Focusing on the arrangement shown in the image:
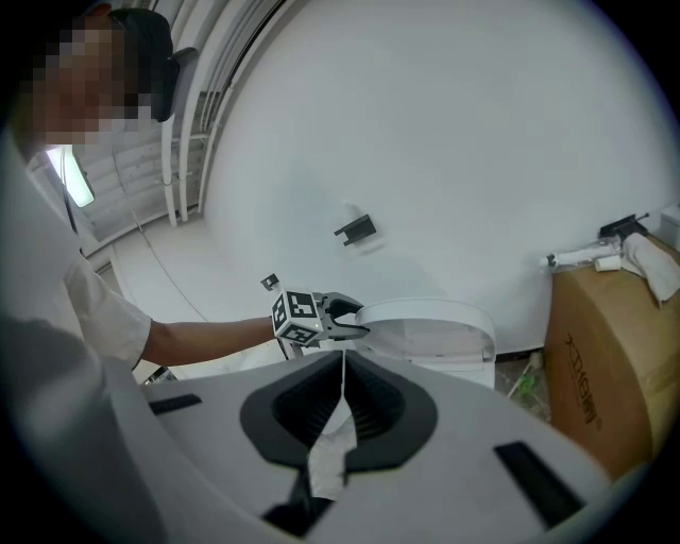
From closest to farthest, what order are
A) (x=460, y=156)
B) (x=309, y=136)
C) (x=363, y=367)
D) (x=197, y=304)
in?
(x=363, y=367) → (x=460, y=156) → (x=309, y=136) → (x=197, y=304)

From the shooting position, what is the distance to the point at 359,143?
1.938 ft

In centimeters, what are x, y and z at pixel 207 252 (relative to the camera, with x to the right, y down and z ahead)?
(-209.0, -33.2, 200.0)

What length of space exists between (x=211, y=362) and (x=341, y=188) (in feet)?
8.67

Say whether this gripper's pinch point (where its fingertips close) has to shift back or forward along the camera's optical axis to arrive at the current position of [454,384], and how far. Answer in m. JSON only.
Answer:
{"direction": "back", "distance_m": 0.046}

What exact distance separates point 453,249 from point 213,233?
2.93m

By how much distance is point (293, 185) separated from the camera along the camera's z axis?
87.7 cm

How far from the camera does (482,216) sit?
1.597 ft

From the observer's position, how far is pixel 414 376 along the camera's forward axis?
0.07 m

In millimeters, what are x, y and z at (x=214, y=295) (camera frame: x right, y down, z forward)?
(-1900, 318, 1946)

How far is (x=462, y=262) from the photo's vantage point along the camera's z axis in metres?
0.61

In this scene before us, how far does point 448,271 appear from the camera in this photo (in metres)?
0.66

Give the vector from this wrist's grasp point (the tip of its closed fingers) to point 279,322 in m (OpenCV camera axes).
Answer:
(-0.104, 0.030, 0.150)

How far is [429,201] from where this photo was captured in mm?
573

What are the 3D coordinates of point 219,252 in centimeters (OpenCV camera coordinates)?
(-195.7, -33.9, 212.2)

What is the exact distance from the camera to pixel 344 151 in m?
0.64

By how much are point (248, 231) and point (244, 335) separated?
1423 mm

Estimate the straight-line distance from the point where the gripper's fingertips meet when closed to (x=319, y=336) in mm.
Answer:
190

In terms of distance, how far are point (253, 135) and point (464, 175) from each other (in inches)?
52.16

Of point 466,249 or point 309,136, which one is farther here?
point 309,136

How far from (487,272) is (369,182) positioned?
660mm

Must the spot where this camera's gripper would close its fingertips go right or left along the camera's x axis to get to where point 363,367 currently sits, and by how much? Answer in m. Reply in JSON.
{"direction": "right", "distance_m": 0.018}

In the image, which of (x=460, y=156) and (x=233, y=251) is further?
(x=233, y=251)

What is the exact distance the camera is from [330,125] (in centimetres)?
59.9

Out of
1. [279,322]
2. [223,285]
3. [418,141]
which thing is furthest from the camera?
[223,285]

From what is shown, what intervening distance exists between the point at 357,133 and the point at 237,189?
122.8 centimetres

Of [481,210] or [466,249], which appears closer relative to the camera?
[481,210]
